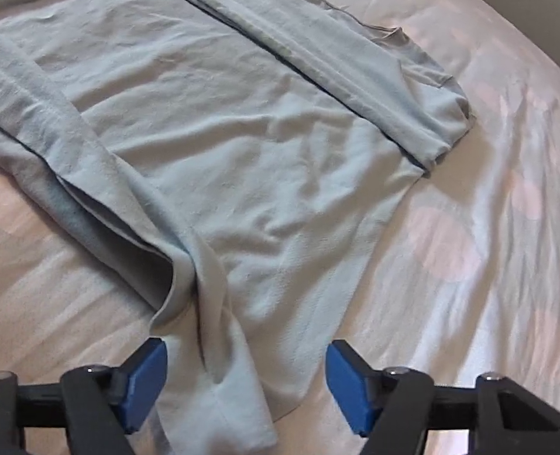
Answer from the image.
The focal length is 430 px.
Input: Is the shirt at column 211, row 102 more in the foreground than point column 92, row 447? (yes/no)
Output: no
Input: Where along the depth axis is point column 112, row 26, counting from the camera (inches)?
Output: ~12.5 in
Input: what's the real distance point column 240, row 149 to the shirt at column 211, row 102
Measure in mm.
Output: ~49 mm
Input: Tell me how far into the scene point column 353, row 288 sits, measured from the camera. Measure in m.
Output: ~0.266 m
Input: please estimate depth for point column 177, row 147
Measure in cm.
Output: ~27.3 cm
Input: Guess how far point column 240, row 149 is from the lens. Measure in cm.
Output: ~29.5 cm
